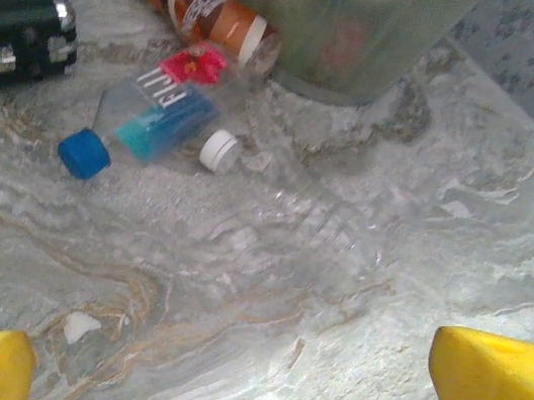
Operator: Of the two objects the bin @ [370, 20] and the blue-capped bottle @ [153, 126], which is at the smaller distance from the gripper's fingertips?
1. the bin
2. the blue-capped bottle
Robot: 2
Operator: Select right or left: which side of the orange bottle @ [208, 20] is the bin @ [370, 20] on in the image?
1. left
2. right
Robot: 2
Operator: Does the straight-line distance between the gripper's fingertips and the white-capped bottle @ [220, 151] exceed 50 cm?
1. Yes
2. No
Robot: 2
Operator: Looking at the picture, is the white-capped bottle @ [220, 151] down or up from the orange bottle @ [208, 20]? Just say which.
1. up
2. down
Robot: 2
